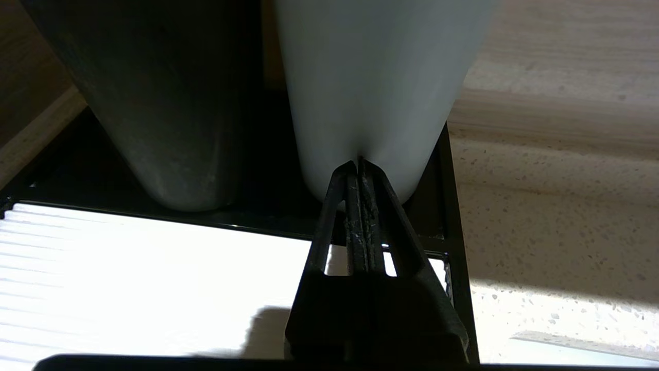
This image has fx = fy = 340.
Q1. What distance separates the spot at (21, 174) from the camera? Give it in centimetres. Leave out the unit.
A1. 16.4

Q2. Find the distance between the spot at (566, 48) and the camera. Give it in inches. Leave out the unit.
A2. 7.0

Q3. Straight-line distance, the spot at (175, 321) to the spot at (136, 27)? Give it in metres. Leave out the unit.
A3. 0.097

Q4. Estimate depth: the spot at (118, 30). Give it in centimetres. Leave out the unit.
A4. 8.7

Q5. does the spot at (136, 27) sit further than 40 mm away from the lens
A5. yes

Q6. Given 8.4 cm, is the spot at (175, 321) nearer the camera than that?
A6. no

